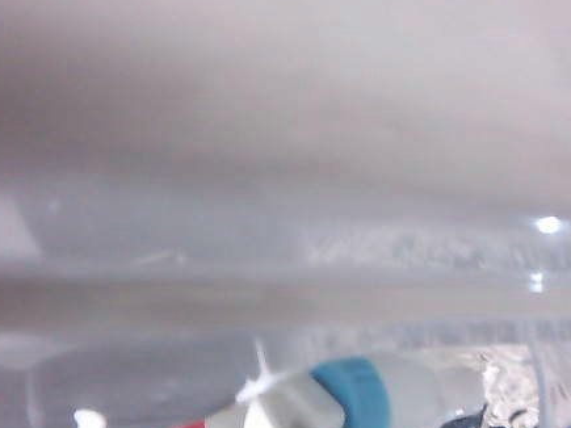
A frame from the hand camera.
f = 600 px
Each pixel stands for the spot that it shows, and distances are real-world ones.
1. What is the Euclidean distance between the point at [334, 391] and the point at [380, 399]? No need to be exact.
approx. 1 centimetre
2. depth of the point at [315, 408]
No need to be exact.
approx. 12 centimetres
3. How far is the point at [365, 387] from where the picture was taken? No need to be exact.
approx. 12 centimetres
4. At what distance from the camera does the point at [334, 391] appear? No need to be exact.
approx. 13 centimetres
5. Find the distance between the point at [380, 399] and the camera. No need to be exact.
approx. 12 centimetres
